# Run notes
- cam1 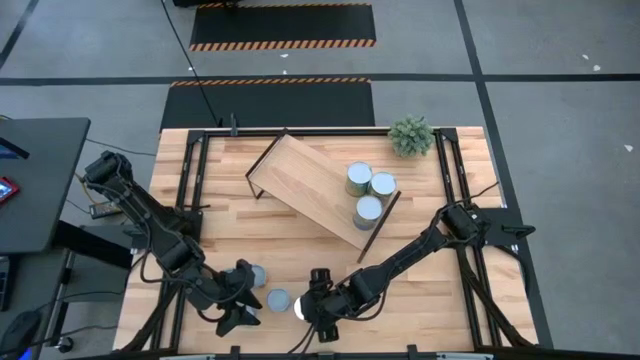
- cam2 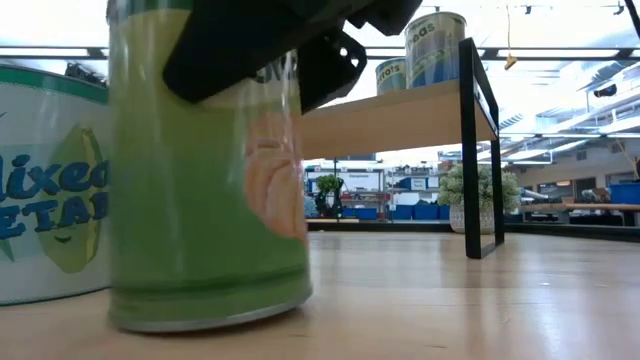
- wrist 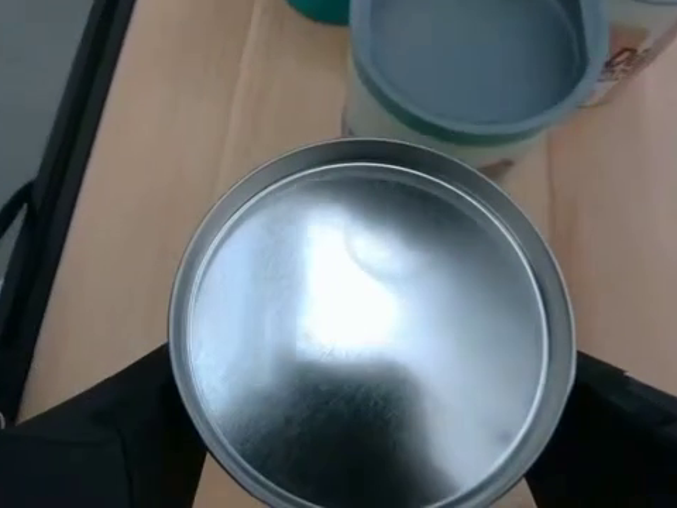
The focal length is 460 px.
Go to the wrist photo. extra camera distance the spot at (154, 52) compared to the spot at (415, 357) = 13 cm
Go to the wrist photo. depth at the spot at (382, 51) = 12 cm
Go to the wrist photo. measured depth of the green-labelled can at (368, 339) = 8 cm
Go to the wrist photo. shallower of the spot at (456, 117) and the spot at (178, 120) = the spot at (456, 117)
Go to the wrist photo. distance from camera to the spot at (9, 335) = 16 cm
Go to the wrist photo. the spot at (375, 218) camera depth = 8 cm
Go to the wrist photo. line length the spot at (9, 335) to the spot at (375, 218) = 15 cm
